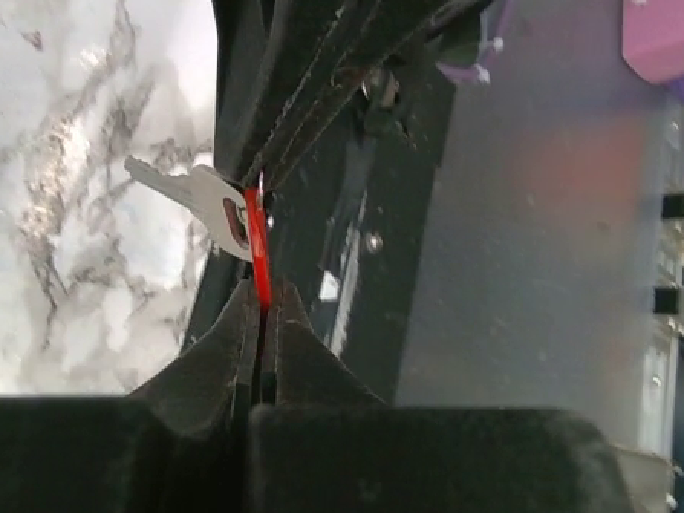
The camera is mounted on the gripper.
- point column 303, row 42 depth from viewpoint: 0.090 metres.
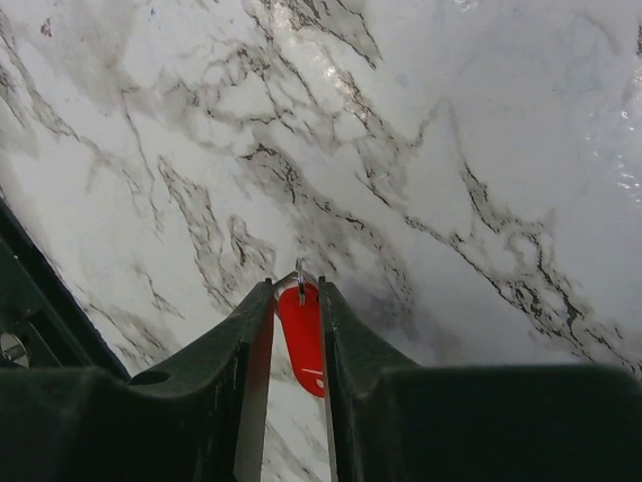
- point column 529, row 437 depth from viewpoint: 0.031 metres.
